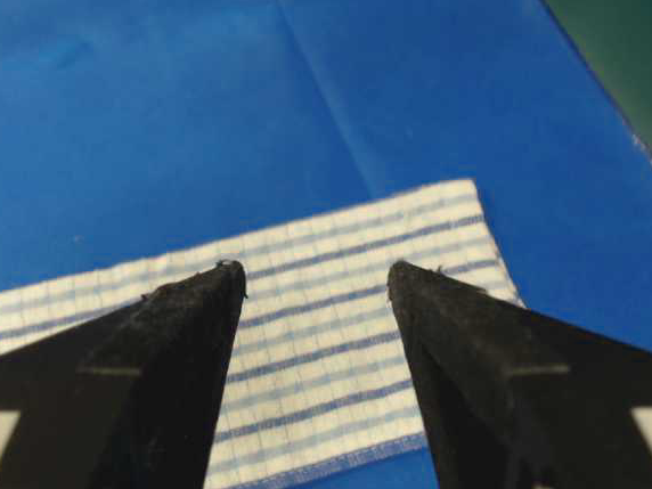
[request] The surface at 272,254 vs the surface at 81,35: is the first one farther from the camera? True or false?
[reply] False.
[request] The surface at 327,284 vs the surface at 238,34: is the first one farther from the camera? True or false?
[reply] False.
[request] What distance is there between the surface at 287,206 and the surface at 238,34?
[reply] About 14.9 cm.
